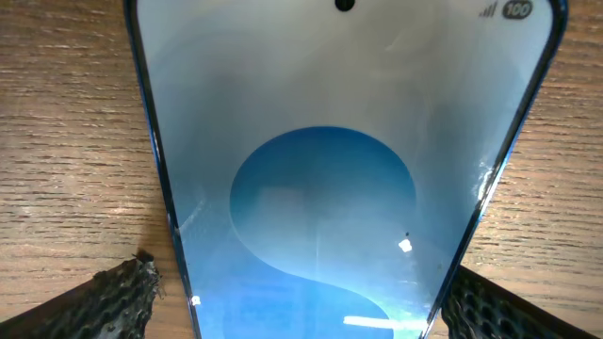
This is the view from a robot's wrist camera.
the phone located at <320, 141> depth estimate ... 6.5 cm.
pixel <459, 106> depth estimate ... 6.0 cm.
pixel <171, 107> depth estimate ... 6.2 cm.
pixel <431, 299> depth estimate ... 8.9 cm.
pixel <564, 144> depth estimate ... 7.4 cm.
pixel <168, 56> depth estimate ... 5.7 cm.
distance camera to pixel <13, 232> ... 9.0 cm.
